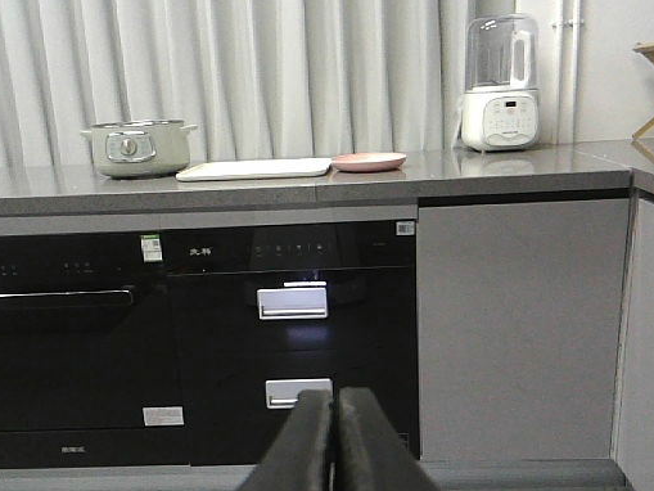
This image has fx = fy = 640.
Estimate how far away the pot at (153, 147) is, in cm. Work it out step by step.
Real span ~ 24.1 cm
Endpoints: (91, 151), (187, 146)
Span in the image = sqrt((187 - 91)**2 + (151 - 146)**2) = 96 px
Depth = focal length * real span / span in the image = 640 * 24.1 / 96 = 160.7 cm
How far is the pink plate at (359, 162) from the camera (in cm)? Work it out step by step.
Real span ~ 18.3 cm
Endpoints: (332, 162), (402, 162)
Span in the image = 402 - 332 = 70 px
Depth = focal length * real span / span in the image = 640 * 18.3 / 70 = 167.3 cm
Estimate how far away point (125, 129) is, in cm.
159.3
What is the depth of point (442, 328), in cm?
151.6
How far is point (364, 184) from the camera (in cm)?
140.7
